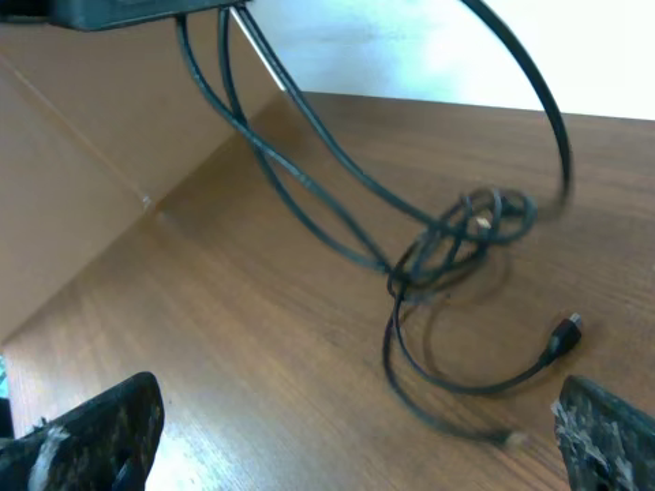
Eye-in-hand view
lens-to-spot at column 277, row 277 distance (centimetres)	62.5
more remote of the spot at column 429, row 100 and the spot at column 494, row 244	spot at column 429, row 100
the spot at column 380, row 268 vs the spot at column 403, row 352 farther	spot at column 380, row 268
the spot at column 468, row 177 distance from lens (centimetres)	56.9
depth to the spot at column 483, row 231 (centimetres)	49.6
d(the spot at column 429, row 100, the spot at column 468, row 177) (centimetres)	23.9
